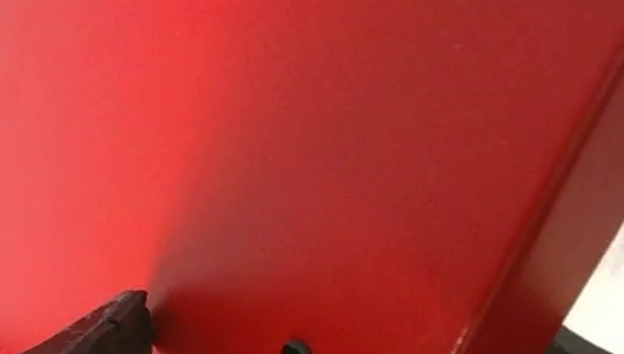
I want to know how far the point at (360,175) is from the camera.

9.6 centimetres from the camera.

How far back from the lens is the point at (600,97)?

Approximately 7.1 centimetres.

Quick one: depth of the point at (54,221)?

17.8 centimetres, roughly.

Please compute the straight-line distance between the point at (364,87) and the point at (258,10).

I'd say 2.8 centimetres.

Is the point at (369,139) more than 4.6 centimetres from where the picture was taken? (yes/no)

Yes.

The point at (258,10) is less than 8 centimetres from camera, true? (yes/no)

No.

